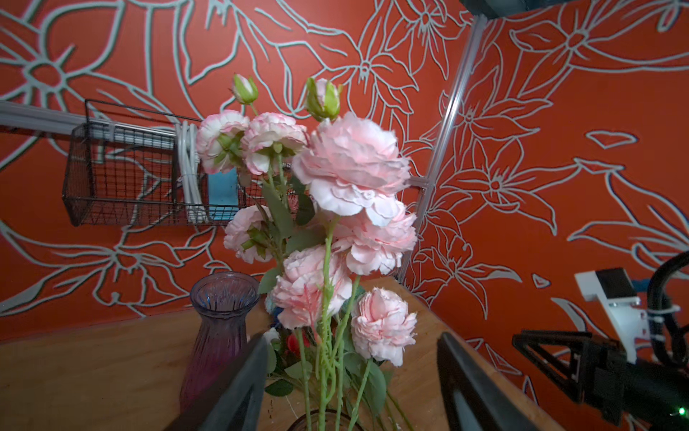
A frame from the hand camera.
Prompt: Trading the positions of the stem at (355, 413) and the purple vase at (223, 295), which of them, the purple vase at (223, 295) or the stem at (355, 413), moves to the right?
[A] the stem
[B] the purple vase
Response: [B]

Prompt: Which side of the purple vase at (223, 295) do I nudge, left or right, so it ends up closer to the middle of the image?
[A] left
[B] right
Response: [A]

